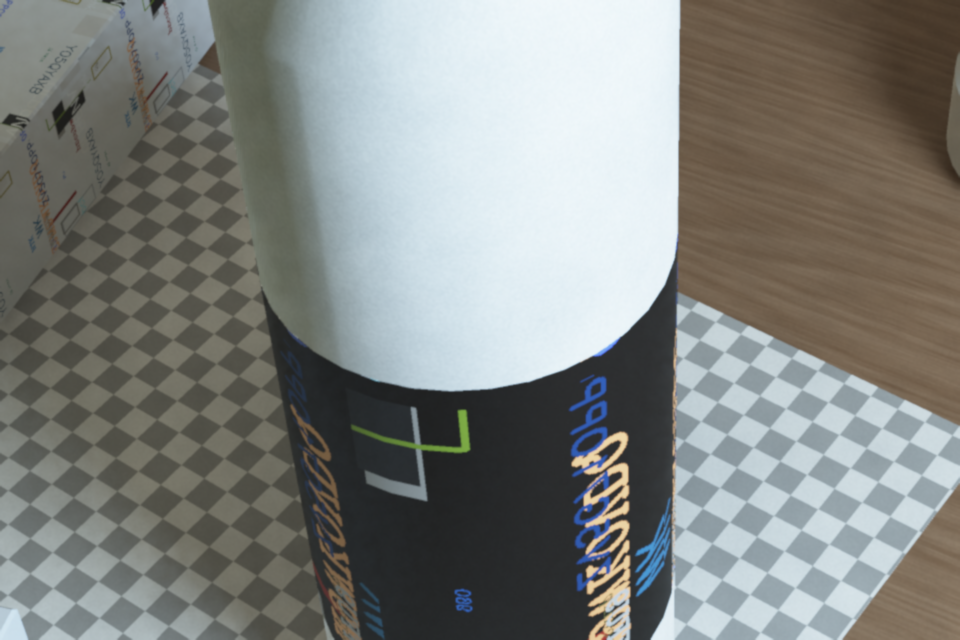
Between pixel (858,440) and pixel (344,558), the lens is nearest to pixel (344,558).
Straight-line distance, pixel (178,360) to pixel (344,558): 17.6 centimeters.
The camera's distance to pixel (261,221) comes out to 42.9 centimeters.
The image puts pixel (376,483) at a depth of 46.2 centimeters.
